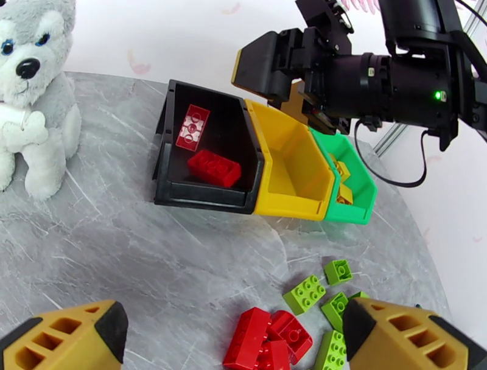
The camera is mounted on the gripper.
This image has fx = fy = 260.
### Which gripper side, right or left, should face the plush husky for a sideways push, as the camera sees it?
left

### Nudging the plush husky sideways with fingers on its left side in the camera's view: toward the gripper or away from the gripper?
toward the gripper

